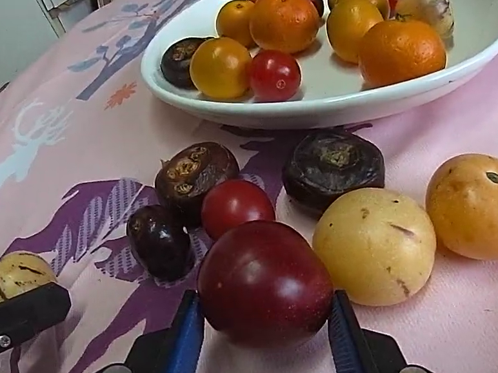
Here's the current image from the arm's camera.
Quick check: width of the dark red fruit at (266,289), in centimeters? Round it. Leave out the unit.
4
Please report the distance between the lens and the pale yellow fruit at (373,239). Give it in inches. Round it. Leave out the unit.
5
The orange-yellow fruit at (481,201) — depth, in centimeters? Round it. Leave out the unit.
12
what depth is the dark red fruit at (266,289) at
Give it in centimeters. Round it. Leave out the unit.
11
